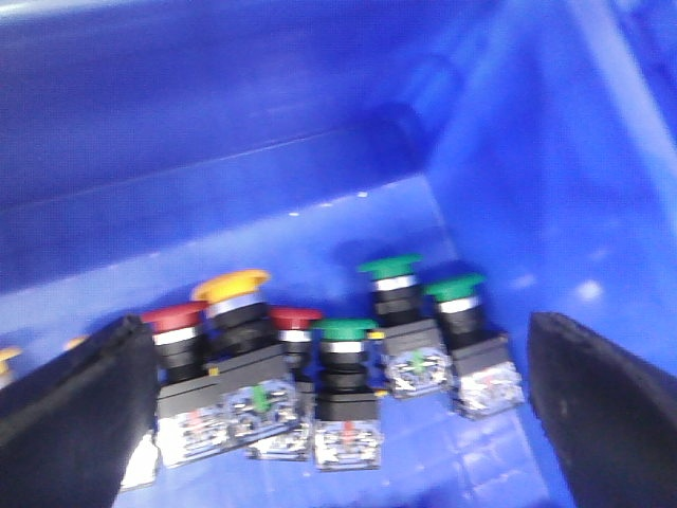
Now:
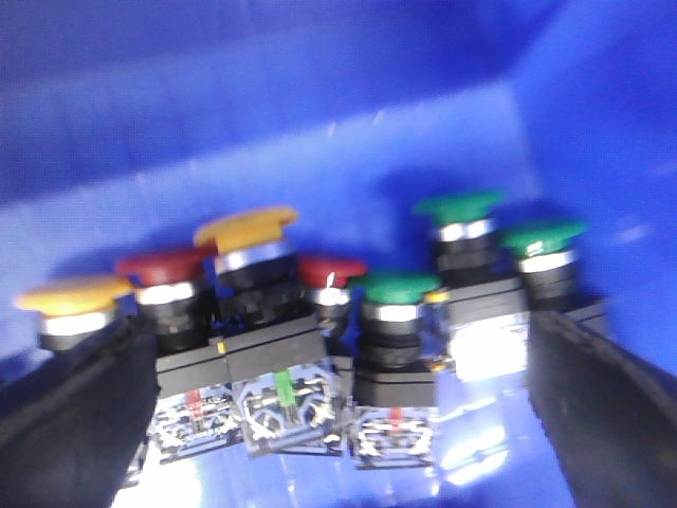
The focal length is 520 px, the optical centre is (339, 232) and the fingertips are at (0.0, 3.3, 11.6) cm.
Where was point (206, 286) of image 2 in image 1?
[203, 331]
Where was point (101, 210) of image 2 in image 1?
[124, 280]
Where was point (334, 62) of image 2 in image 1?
[296, 165]
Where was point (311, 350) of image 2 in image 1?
[277, 369]
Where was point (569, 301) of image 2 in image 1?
[476, 335]
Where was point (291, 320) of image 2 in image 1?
[263, 348]
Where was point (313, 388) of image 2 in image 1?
[280, 398]
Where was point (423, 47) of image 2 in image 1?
[361, 149]
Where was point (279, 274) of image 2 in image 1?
[254, 316]
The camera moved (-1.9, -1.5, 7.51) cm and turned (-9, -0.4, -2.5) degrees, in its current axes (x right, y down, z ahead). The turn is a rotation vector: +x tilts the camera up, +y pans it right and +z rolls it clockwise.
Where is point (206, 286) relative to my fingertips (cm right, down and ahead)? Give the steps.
In image 1: (203, 331)
Lens distortion: small
Corrected for the turn = (203, 331) rotated by (9, 0.4, 2.5) degrees = (207, 242)
Parallax in y = 242 - 286 = -44 px
Pixels from centre = 242 - 232 = 10 px
Depth = (focal length * move down - pixels from centre * move ahead) / parallax = (520 * (-1.5) - 10 * 7.51) / (-44) = (-780 - 75.1) / (-44) = -855.1 / (-44) = 19.4 cm
Right of the camera = (x - centre x) * depth / focal length = (206 - 339) * 19.4 / 520 = -5.0 cm
Down from the camera = (y - centre y) * depth / focal length = (286 - 232) * 19.4 / 520 = 2.0 cm
Offset = (right, down, depth) - fingertips = (-5.0, 2.0, 19.4) - (0.0, 3.3, 11.6) = (-5.0, -1.3, 7.8) cm
Would the fingertips close on that exact spot? no
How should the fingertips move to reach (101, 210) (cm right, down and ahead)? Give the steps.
In image 1: (124, 280)
Lens distortion: small, but the shift is too small to rely on once the turn is undone
Depth: about 21.5 cm
Right of the camera = (x - centre x) * depth / focal length = (101 - 339) * 21.5 / 520 = -9.8 cm
Down from the camera = (y - centre y) * depth / focal length = (210 - 232) * 21.5 / 520 = -0.9 cm
Offset = (right, down, depth) - fingertips = (-9.8, -0.9, 21.5) - (0.0, 3.3, 11.6) = (-9.8, -4.2, 9.9) cm
Would the fingertips close on that exact spot? no
